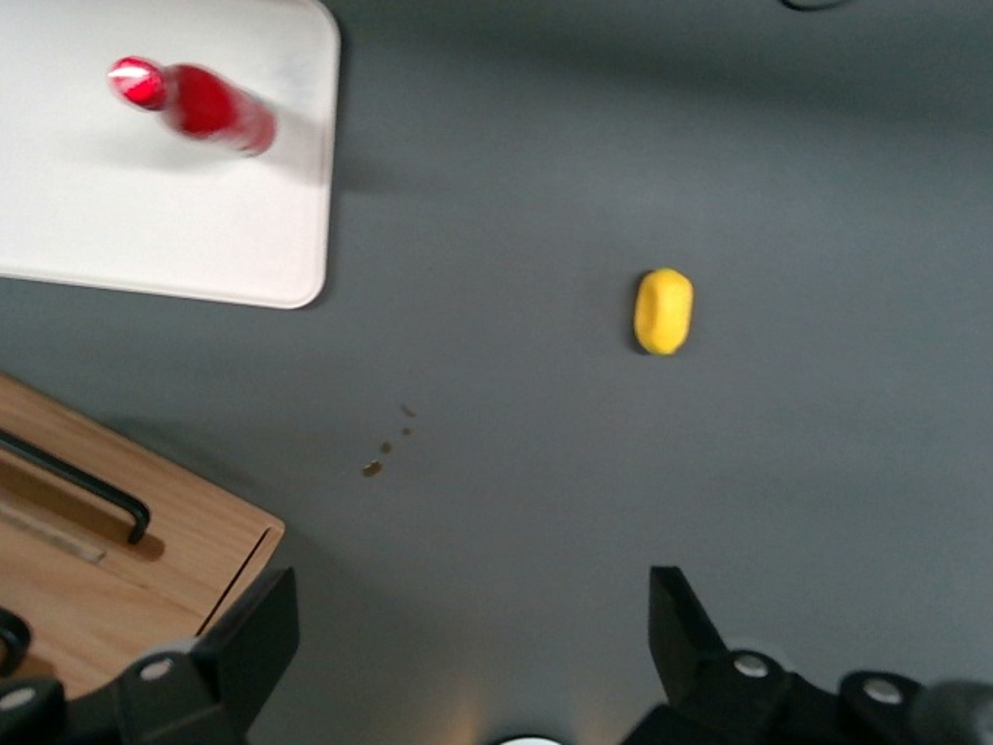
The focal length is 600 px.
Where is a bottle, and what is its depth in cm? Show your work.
Pixel: (197, 104)
Opposite edges: (178, 130), (208, 71)
Size in pixels = sqrt((208 - 178)**2 + (130 - 71)**2) = 66 px
Actual size ~ 4.7 cm
Distance from the camera = focal length * actual size / size in pixels = 600 * 4.7 / 66 = 42.7 cm
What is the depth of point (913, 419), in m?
0.645
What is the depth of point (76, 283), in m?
0.546
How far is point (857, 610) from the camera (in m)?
0.705
